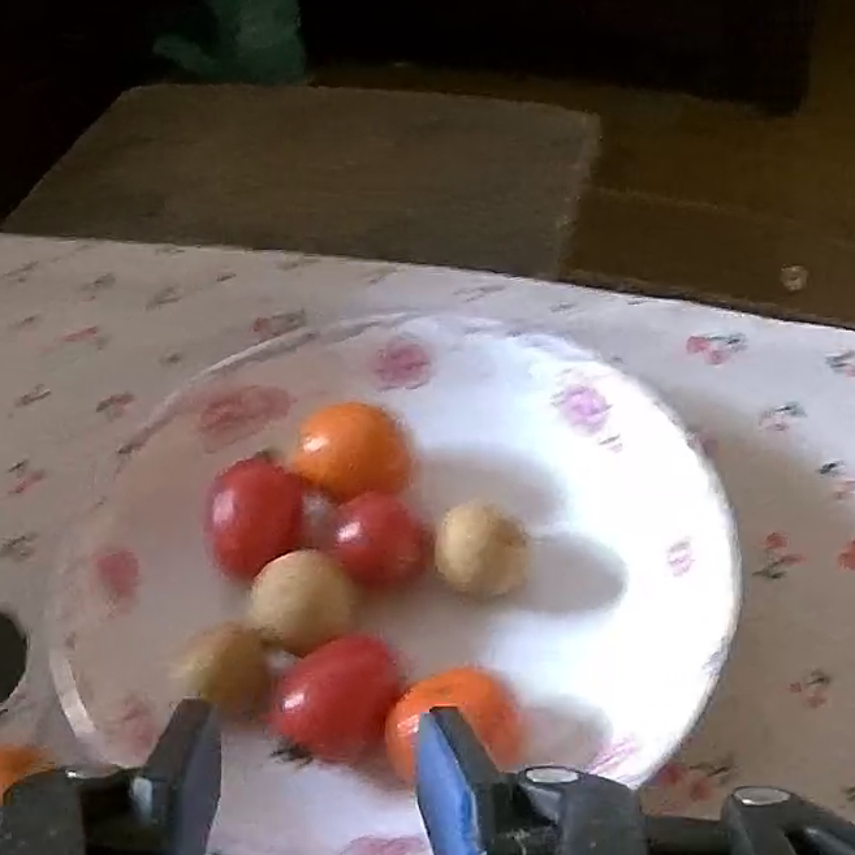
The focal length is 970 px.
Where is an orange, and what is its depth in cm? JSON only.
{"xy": [352, 447], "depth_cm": 28.3}
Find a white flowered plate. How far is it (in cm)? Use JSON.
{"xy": [612, 646], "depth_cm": 25.5}
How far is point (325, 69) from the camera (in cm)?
101.7
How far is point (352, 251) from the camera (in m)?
0.410
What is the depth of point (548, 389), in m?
0.298
